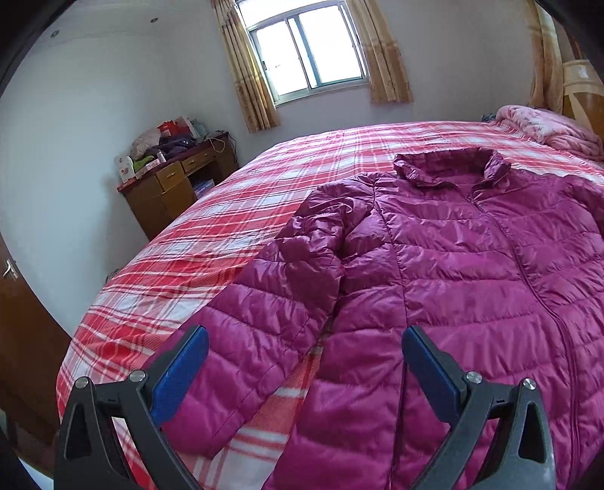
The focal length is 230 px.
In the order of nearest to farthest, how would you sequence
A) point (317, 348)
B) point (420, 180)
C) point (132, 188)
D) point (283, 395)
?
point (283, 395) → point (317, 348) → point (420, 180) → point (132, 188)

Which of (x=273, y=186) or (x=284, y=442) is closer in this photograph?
(x=284, y=442)

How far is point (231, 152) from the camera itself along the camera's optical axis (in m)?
2.224

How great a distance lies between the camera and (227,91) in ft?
6.173

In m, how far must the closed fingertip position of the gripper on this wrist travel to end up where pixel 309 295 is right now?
0.092

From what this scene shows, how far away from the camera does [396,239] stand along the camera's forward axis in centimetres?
22.8

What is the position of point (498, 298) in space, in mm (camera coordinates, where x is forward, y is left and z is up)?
(144, -163, -34)

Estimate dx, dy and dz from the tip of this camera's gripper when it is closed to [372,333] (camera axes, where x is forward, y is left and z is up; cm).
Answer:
(3.3, -5.0, -2.2)

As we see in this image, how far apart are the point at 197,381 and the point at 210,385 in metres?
0.014

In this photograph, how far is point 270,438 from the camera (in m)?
0.132

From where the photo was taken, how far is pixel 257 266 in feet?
0.938

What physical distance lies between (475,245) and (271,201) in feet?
1.361

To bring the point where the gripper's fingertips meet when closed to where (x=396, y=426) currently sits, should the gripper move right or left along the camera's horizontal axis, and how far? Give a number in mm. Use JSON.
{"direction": "right", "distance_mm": 58}

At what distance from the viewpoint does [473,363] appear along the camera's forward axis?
4.52 inches

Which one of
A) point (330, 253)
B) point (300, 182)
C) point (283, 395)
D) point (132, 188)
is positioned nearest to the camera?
point (283, 395)

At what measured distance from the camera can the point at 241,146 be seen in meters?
2.256

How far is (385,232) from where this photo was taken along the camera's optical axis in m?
0.237

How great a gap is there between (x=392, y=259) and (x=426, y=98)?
2147mm

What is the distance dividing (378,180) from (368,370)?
12.14 inches

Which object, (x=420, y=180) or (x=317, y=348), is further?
(x=420, y=180)

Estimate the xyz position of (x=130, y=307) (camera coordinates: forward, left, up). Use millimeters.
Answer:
(309, 301, -85)

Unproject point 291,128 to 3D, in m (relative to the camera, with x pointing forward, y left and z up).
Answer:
(2.040, 0.138, 1.281)

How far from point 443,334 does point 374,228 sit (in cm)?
14.0

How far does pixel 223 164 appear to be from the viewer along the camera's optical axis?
6.983ft

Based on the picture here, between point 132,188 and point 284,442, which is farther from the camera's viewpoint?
point 132,188

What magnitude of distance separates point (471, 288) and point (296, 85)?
7.882 ft

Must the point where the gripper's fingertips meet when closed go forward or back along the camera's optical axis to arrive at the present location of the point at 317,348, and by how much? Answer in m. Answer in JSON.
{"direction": "forward", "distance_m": 0.061}
